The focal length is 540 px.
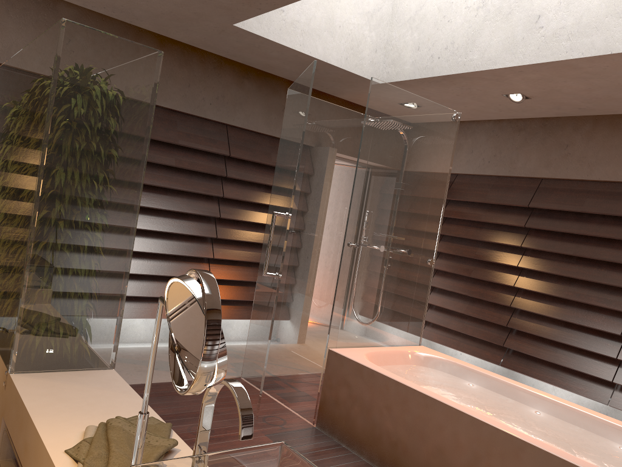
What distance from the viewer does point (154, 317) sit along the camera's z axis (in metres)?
4.66

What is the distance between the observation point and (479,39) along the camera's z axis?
3832 millimetres

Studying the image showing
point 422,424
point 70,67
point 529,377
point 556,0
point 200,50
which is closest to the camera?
point 70,67

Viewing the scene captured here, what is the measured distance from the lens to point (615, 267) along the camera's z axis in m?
4.44

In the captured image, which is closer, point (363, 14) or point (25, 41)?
point (25, 41)

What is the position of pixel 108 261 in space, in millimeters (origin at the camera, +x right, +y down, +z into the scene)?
(-739, 103, 1965)

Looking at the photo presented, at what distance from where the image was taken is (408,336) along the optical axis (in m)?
3.83

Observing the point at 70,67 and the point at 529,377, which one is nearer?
the point at 70,67

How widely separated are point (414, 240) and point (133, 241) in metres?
2.21

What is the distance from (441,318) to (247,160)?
2608mm

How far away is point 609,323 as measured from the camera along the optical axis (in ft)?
14.4

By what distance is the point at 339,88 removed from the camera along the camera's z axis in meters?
4.99

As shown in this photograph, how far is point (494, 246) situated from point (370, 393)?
9.31 ft

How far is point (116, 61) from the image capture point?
189cm

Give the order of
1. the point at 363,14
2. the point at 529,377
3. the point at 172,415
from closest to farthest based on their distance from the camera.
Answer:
the point at 172,415, the point at 363,14, the point at 529,377

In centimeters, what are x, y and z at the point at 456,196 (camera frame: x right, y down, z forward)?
(153, -39, 567)

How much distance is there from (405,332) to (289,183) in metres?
1.37

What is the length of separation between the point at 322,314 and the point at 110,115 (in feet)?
9.58

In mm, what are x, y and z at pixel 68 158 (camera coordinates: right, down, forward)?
(-826, -256, 1838)

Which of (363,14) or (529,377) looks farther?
(529,377)

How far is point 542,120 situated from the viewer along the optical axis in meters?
5.08

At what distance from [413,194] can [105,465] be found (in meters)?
2.79

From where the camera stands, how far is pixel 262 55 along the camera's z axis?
14.1 ft
